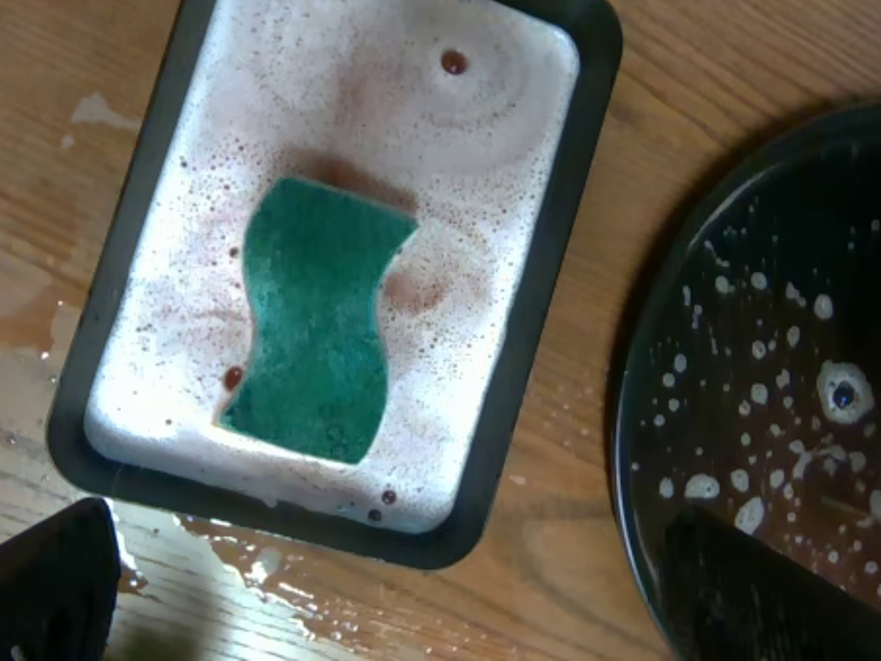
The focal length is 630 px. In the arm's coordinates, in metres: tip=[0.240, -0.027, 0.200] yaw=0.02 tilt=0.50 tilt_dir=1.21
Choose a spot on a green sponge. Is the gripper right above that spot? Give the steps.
Green sponge: at (327, 240)
Where the gripper would land: (302, 388)
Error right in the picture ≈ 0.010 m
Error up in the picture ≈ 0.065 m
Picture right, in the arm's axes = (cos(yaw), sin(yaw)) = (cos(0.02), sin(0.02)) = (1.000, 0.020)
Picture up, in the arm's axes = (-sin(yaw), cos(yaw)) = (-0.020, 1.000)
Move = error right * picture right + error up * picture up = 0.010 * (1.000, 0.020) + 0.065 * (-0.020, 1.000) = (0.009, 0.065) m
New position = tip + move = (0.240, -0.027) + (0.009, 0.065) = (0.249, 0.038) m
Length of the move = sqrt(0.009^2 + 0.065^2) = 0.066 m
Lined up (within 0.02 m)? 0.066 >= 0.02, so no
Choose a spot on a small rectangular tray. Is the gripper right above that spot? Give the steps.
Small rectangular tray: at (105, 438)
Where the gripper would land: (302, 388)
Error right in the picture ≈ -0.083 m
Error up in the picture ≈ -0.023 m
Picture right, in the arm's axes = (cos(yaw), sin(yaw)) = (cos(0.02), sin(0.02)) = (1.000, 0.020)
Picture up, in the arm's axes = (-sin(yaw), cos(yaw)) = (-0.020, 1.000)
Move = error right * picture right + error up * picture up = -0.083 * (1.000, 0.020) + (-0.023) * (-0.020, 1.000) = (-0.083, -0.025) m
New position = tip + move = (0.240, -0.027) + (-0.083, -0.025) = (0.157, -0.052) m
Length of the move = sqrt((-0.083)^2 + (-0.025)^2) = 0.087 m
Lined up (within 0.02 m)? 0.087 >= 0.02, so no
